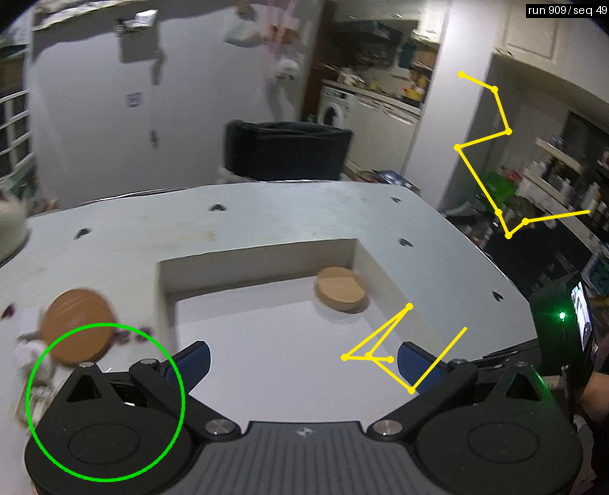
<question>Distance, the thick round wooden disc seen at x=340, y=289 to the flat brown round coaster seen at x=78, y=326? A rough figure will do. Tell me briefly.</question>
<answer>Around 32 cm, point to point.</answer>
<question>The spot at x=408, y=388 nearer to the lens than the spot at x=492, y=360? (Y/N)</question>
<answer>N</answer>
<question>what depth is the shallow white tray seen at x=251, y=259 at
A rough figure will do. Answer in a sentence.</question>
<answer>I'd say 35 cm.</answer>
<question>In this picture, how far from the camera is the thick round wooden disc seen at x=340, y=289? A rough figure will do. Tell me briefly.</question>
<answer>Looks like 36 cm.</answer>
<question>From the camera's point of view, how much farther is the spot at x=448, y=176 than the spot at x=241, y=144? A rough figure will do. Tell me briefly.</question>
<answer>91 cm farther.</answer>
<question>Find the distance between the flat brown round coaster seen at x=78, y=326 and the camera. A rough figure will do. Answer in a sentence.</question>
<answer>That's 24 cm.</answer>
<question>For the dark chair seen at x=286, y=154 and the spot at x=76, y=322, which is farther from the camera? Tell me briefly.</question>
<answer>Probably the dark chair seen at x=286, y=154.</answer>
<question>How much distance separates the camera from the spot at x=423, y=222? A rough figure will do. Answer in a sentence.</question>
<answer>It's roughly 59 cm from the lens.</answer>
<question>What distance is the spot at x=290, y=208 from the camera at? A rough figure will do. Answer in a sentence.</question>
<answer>It's about 53 cm away.</answer>
